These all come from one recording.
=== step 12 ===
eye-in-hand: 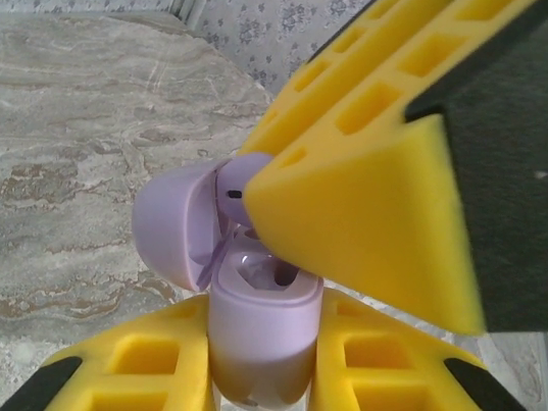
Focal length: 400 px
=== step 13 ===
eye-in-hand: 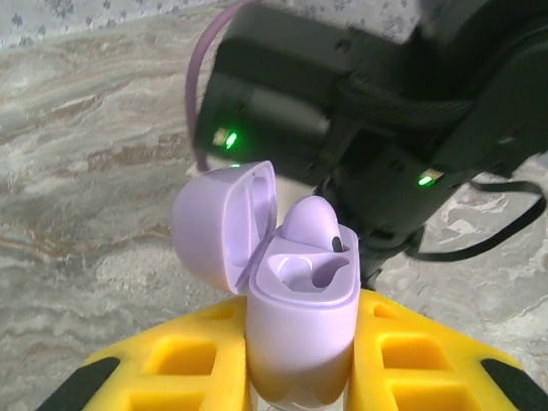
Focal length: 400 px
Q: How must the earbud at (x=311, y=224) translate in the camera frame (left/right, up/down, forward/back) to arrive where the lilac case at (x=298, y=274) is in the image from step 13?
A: left: 0.3 centimeters / down: 0.8 centimeters / back: 0.4 centimeters
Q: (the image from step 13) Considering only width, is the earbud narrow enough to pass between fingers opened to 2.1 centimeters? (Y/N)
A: Y
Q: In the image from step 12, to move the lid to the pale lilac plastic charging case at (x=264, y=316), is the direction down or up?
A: down
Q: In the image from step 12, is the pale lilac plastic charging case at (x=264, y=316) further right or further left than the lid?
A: right
